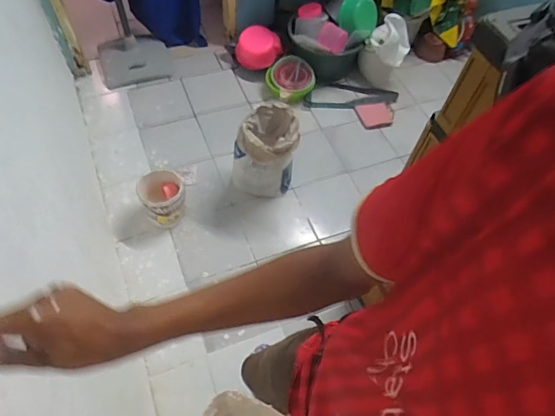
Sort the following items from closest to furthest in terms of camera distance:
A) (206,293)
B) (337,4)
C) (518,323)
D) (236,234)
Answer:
(518,323) < (206,293) < (236,234) < (337,4)

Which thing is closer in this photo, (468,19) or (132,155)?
(132,155)

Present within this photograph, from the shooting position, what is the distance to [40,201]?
1.668 metres

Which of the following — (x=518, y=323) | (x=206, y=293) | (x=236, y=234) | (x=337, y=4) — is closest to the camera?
(x=518, y=323)

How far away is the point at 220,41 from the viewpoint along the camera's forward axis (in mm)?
2414

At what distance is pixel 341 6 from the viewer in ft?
7.293

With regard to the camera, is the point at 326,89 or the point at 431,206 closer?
the point at 431,206

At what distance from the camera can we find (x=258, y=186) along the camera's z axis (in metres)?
1.863

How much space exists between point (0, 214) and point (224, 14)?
4.934ft

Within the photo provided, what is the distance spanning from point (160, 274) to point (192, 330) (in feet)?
4.102

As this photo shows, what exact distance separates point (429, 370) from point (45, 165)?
6.090 ft

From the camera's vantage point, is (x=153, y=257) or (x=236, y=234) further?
(x=236, y=234)

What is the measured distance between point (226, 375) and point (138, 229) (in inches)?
28.93

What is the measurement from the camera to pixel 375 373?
1.266ft

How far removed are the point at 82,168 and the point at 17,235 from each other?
442 millimetres

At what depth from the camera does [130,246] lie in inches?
68.00

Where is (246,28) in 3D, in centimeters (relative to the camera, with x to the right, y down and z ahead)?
(-16.9, -97.9, 228.4)

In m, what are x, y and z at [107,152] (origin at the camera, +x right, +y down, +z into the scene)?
(-0.808, -0.265, 1.993)

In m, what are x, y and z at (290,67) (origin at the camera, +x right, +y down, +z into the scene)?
(0.065, -0.722, 2.153)

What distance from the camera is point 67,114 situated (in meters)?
1.931

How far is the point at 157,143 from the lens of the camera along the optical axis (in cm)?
206.7

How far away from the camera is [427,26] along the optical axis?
2.530 meters

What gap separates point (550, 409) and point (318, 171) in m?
1.997
